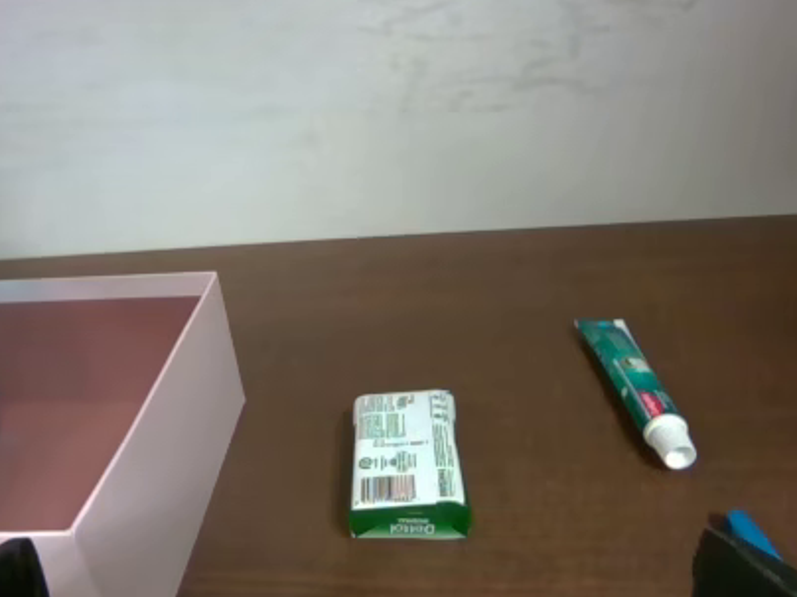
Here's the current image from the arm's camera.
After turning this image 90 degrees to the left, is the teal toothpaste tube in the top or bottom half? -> top
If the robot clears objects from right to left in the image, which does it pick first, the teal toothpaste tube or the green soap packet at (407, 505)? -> the teal toothpaste tube
